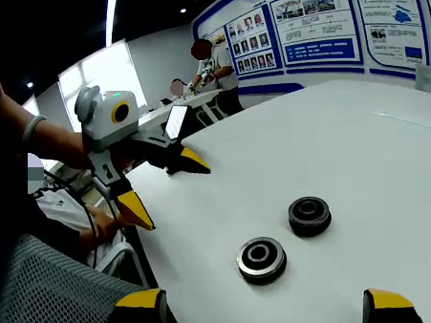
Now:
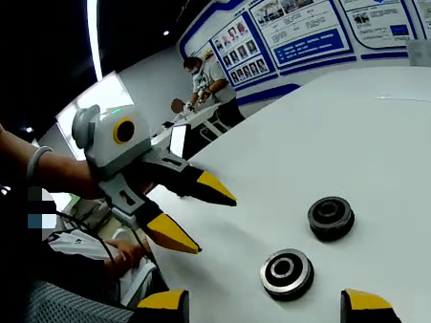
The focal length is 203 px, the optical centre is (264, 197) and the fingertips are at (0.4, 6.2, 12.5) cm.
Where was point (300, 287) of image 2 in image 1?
[272, 272]
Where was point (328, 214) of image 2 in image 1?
[307, 212]
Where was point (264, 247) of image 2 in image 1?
[242, 232]
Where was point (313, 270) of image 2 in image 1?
[286, 260]
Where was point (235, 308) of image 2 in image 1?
[208, 283]
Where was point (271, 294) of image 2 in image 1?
[245, 276]
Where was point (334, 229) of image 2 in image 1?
[312, 226]
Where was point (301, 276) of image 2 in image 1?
[274, 263]
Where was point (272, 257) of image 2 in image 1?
[250, 242]
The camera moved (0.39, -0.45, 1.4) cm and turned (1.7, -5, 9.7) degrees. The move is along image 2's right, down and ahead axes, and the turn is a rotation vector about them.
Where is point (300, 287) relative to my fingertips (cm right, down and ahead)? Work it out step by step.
Same point in image 1: (272, 272)
Lens distortion: too large to triangulate
Depth ≈ 13.9 cm
Right of the camera ≈ 2.7 cm
Down from the camera ≈ 6.6 cm
From the fingertips = (right, down, depth) − fingertips = (2.7, 6.6, 13.9) − (0.4, 6.2, 12.5) = (2.3, 0.4, 1.4) cm
Between the fingers? maybe
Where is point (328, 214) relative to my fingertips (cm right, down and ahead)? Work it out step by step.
Same point in image 1: (307, 212)
Lens distortion: small
With the camera's turn undone = (307, 212) rotated by (-1.7, 5, -9.7) degrees = (328, 209)
Parallax in y = 209 − 214 = -5 px, too small to triangulate
Depth ≈ 17.9 cm
Right of the camera ≈ 5.8 cm
Down from the camera ≈ 1.5 cm
From the fingertips = (right, down, depth) − fingertips = (5.8, 1.5, 17.9) − (0.4, 6.2, 12.5) = (5.4, -4.7, 5.4) cm
Between the fingers? no
